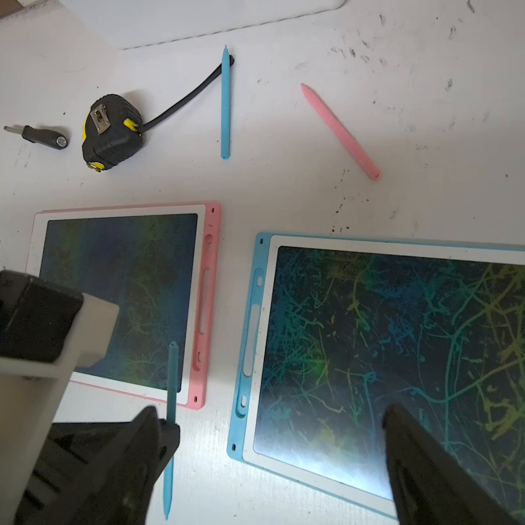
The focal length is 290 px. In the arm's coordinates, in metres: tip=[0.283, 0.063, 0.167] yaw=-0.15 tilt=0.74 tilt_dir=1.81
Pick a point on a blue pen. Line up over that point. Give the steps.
Blue pen: at (224, 66)
Where the gripper would land: (328, 366)
Gap right in the picture ≈ -0.099 m
Gap up in the picture ≈ 0.281 m
Picture right, in the arm's axes = (cos(yaw), sin(yaw)) = (cos(-0.15), sin(-0.15)) = (0.989, -0.149)
Picture up, in the arm's axes = (-sin(yaw), cos(yaw)) = (0.149, 0.989)
Move = gap right * picture right + gap up * picture up = -0.099 * (0.989, -0.149) + 0.281 * (0.149, 0.989) = (-0.056, 0.293) m
New position = tip + move = (0.283, 0.063) + (-0.056, 0.293) = (0.227, 0.356) m
Length of the move = sqrt((-0.056)^2 + 0.293^2) = 0.298 m
Lined up to begin with (within 0.02 m)? 0.298 >= 0.02, so no
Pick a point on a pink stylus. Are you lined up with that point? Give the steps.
Pink stylus: at (312, 97)
Where the gripper would land: (328, 366)
Gap right in the picture ≈ -0.007 m
Gap up in the picture ≈ 0.228 m
Picture right, in the arm's axes = (cos(yaw), sin(yaw)) = (cos(-0.15), sin(-0.15)) = (0.989, -0.149)
Picture up, in the arm's axes = (-sin(yaw), cos(yaw)) = (0.149, 0.989)
Move = gap right * picture right + gap up * picture up = -0.007 * (0.989, -0.149) + 0.228 * (0.149, 0.989) = (0.027, 0.227) m
New position = tip + move = (0.283, 0.063) + (0.027, 0.227) = (0.310, 0.290) m
Length of the move = sqrt(0.027^2 + 0.227^2) = 0.229 m
Lined up (within 0.02 m)? 0.229 >= 0.02, so no
